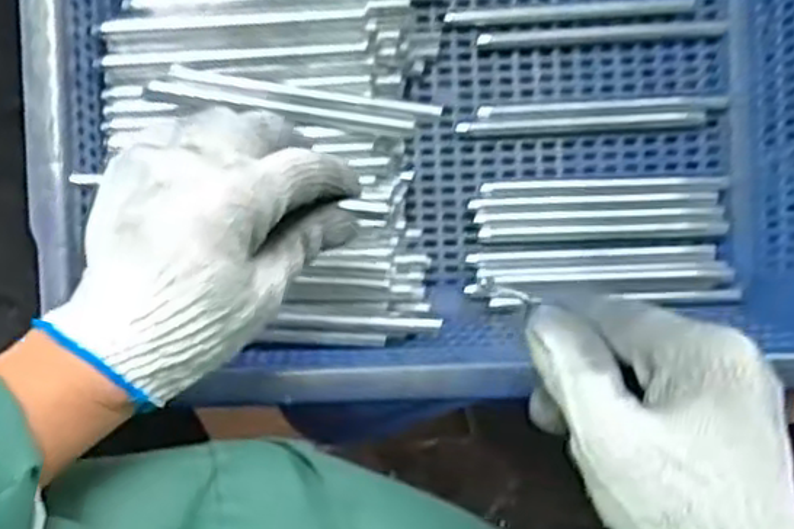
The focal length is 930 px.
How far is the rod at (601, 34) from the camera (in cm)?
57.4
